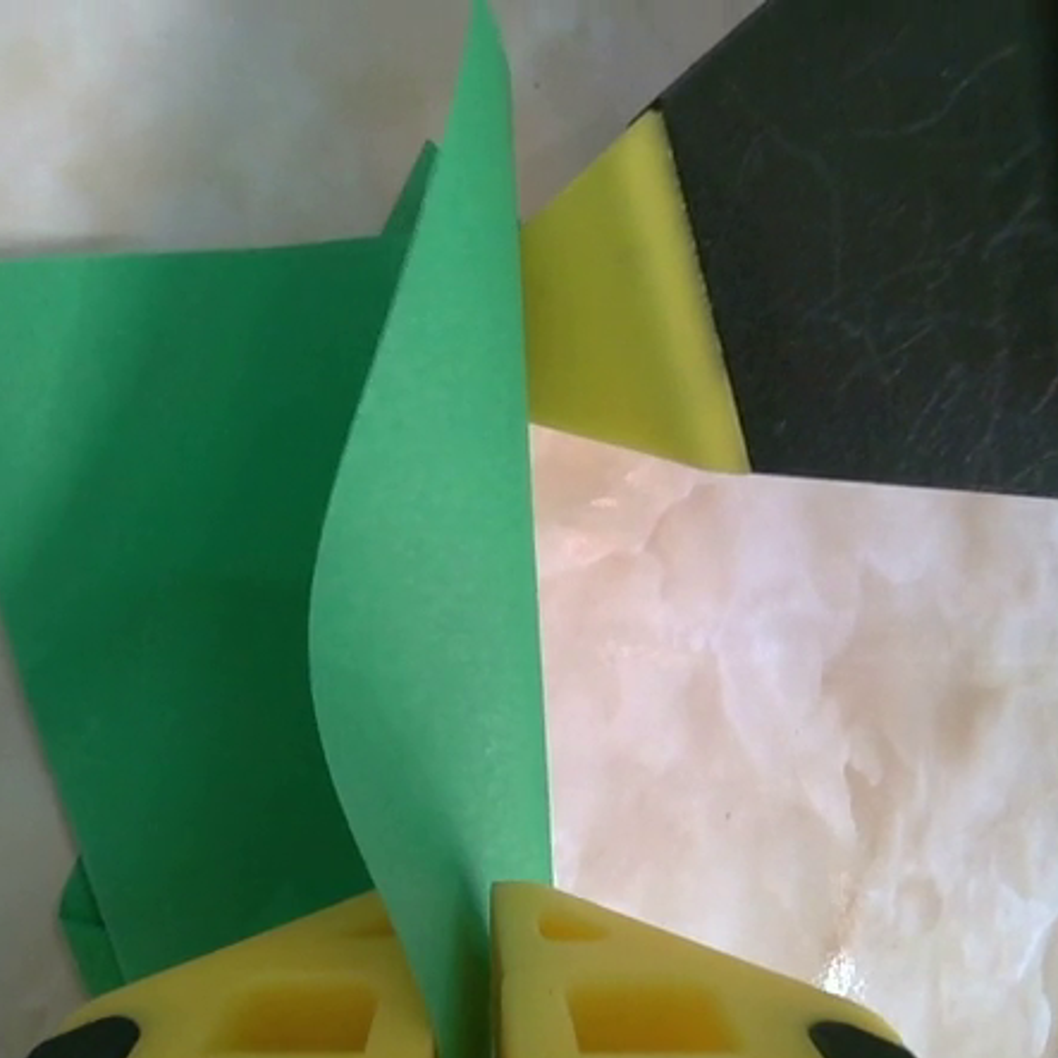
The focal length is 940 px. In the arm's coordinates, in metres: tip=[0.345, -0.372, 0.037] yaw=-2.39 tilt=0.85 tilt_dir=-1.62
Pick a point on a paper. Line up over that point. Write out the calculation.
Paper: pixel (156, 428)
Spot straight below the gripper: (370, 889)
Error right in the picture ≈ -0.029 m
Error up in the picture ≈ 0.048 m
Picture right, in the arm's axes = (cos(yaw), sin(yaw)) = (cos(-2.39), sin(-2.39)) = (-0.731, -0.683)
Picture up, in the arm's axes = (-sin(yaw), cos(yaw)) = (0.683, -0.731)
Move = error right * picture right + error up * picture up = -0.029 * (-0.731, -0.683) + 0.048 * (0.683, -0.731) = (0.054, -0.015) m
New position = tip + move = (0.345, -0.372) + (0.054, -0.015) = (0.399, -0.387) m
Distance to move = sqrt(0.054^2 + (-0.015)^2) = 0.056 m
Lined up to begin with (within 0.02 m)? 0.056 >= 0.02, so no
